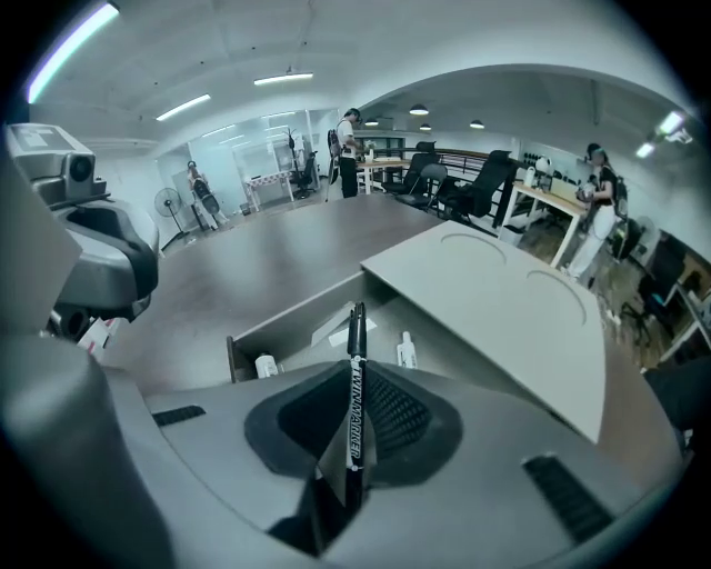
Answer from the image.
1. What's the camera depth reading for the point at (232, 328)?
17.1 centimetres.
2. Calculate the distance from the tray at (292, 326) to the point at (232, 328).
10.0 centimetres.
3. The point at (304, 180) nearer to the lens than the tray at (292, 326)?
No.
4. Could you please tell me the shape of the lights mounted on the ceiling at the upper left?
They are long, straight and narrow, like tubes.
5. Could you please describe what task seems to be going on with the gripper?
The gripper seems to be moving a marker into or out of an open container on the table.
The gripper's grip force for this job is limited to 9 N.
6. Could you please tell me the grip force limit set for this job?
9 N
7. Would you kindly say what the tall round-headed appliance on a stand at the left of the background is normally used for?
It is a fan, normally used to move air and keep people cool.
